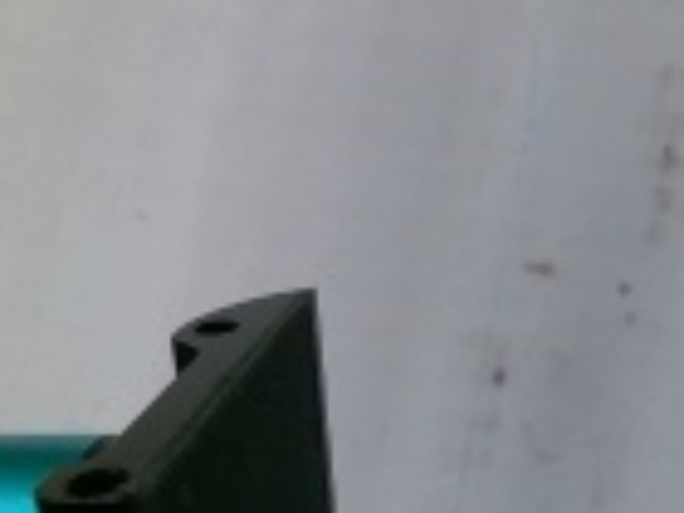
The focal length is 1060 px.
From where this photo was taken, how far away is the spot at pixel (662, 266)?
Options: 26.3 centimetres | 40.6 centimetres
26.3 centimetres
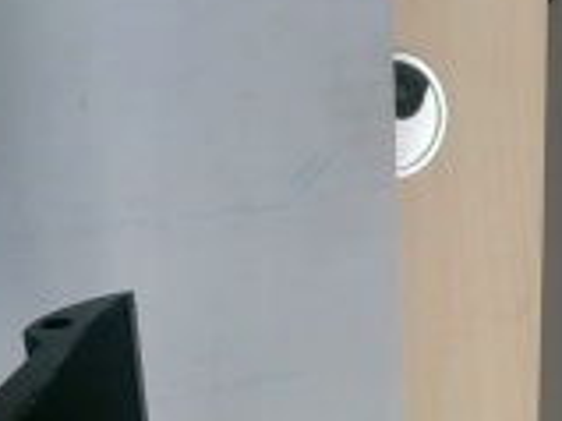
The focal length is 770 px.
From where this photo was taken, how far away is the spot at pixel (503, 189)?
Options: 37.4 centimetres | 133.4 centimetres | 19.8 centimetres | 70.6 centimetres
37.4 centimetres
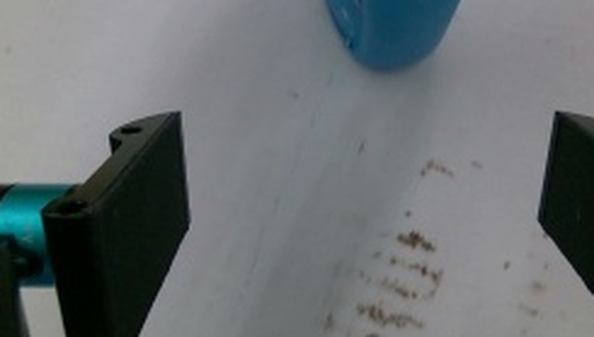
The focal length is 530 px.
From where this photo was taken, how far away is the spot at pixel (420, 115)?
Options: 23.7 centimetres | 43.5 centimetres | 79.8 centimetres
23.7 centimetres
